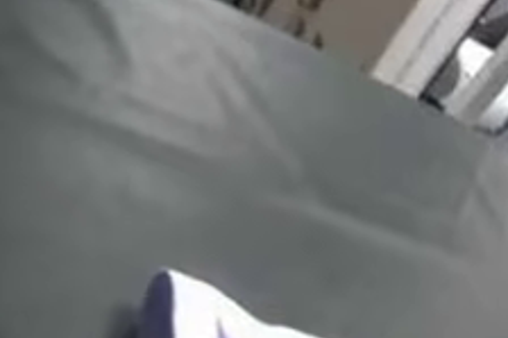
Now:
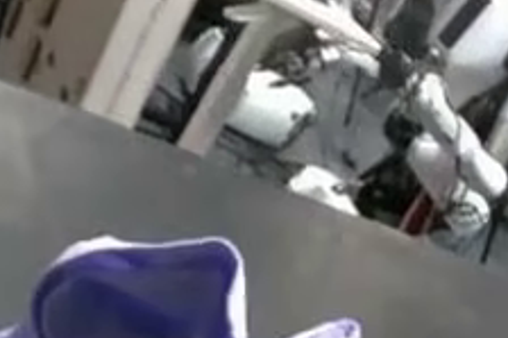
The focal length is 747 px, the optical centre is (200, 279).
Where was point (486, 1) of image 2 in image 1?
out of view
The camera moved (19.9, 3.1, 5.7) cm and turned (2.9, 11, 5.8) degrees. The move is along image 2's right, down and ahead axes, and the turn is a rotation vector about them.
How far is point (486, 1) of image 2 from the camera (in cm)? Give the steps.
Same point in image 1: out of view, so can't triangulate
Depth ≈ 191.0 cm
